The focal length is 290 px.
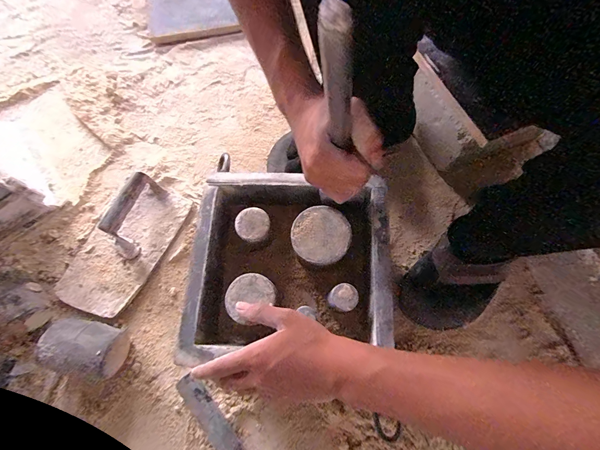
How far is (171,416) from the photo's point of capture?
413 mm

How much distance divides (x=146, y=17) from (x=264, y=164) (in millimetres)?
490

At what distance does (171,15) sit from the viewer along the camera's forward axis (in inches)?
26.64

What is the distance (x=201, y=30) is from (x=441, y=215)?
0.641m

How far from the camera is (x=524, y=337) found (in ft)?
1.414

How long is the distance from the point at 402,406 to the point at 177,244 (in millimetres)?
410

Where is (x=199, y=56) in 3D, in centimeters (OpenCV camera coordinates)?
(-21.7, -36.3, 63.2)

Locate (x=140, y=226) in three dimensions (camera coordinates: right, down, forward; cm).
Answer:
(-27.1, 0.2, 49.7)

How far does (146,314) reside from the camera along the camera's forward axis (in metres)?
0.456

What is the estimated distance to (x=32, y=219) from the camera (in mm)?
497

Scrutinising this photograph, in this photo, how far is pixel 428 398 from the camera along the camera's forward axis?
1.275ft

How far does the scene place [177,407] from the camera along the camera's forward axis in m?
0.416

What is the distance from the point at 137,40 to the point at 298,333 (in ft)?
2.410

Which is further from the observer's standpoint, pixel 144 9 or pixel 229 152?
pixel 144 9

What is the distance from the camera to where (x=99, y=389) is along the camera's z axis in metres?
0.419

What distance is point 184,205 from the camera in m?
0.507

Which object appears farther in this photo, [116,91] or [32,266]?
[116,91]

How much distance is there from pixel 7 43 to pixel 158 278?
2.241 feet

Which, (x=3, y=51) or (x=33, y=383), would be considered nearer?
(x=33, y=383)

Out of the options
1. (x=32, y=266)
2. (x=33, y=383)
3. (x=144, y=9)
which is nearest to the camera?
(x=33, y=383)

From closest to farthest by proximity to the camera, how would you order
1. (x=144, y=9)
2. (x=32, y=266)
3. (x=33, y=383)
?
(x=33, y=383), (x=32, y=266), (x=144, y=9)

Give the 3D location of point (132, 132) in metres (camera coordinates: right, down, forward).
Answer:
(-0.328, -0.181, 0.572)

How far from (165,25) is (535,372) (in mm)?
961
